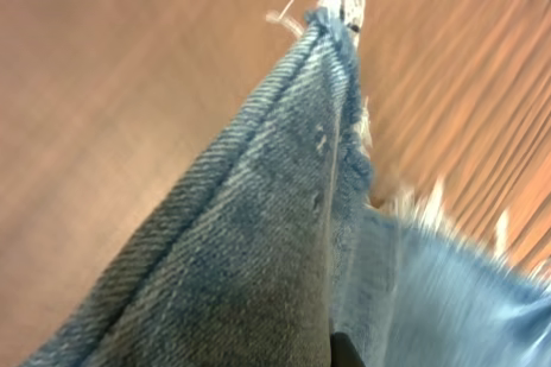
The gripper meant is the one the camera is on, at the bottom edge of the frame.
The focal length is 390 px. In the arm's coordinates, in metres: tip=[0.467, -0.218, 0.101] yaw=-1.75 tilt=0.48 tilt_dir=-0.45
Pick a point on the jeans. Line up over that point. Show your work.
Jeans: at (419, 292)
Going straight down, the gripper lands at: (292, 286)
Gap right in the image ≈ 0.067 m
Gap up in the image ≈ -0.004 m
Image right, in the arm's axes = (cos(yaw), sin(yaw)) = (cos(-1.75), sin(-1.75)) = (-0.178, -0.984)
Image up, in the arm's axes = (-sin(yaw), cos(yaw)) = (0.984, -0.178)
Move = gap right × image right + gap up × image up = 0.067 × (-0.178, -0.984) + (-0.004) × (0.984, -0.178) = (-0.016, -0.065) m
Target = tip + move = (0.467, -0.218) + (-0.016, -0.065) = (0.451, -0.283) m
Length of the move = √((-0.016)² + (-0.065)²) = 0.067 m
Lined up before the move (within 0.02 m)? 0.067 ≥ 0.02, so no
